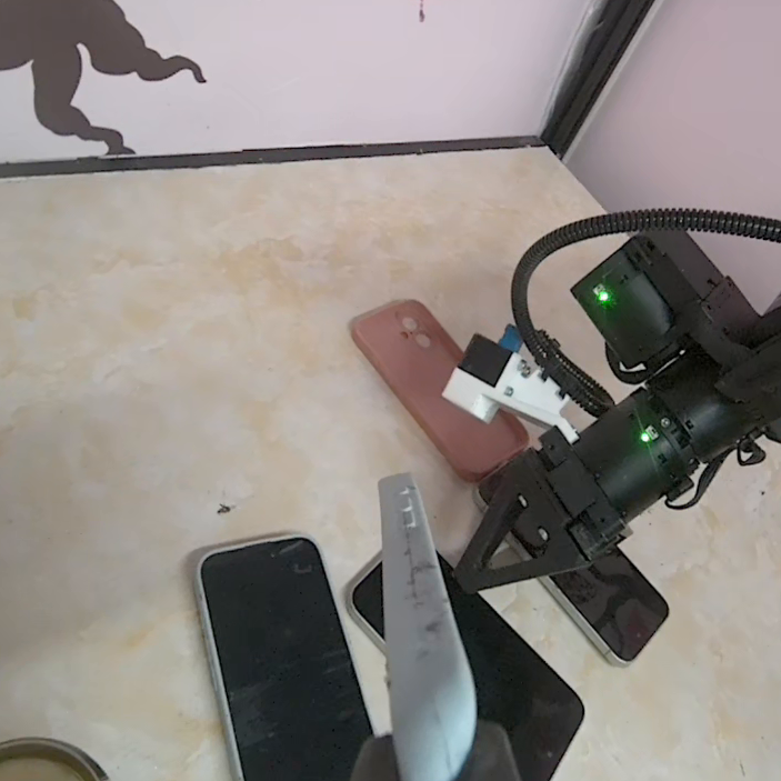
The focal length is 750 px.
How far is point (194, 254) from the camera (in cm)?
56.9
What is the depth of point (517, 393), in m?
0.473
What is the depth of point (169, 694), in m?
0.371
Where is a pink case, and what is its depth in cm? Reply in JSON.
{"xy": [397, 334], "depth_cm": 59.7}
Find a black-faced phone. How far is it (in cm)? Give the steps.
Location: (278, 644)
Endpoints: (223, 713), (359, 685)
Apparent size = sqrt((359 - 223)^2 + (713 - 685)^2) = 139 px
Real size: about 7.1 cm
Depth = focal length * real size / apparent size = 750 * 7.1 / 139 = 38.3 cm
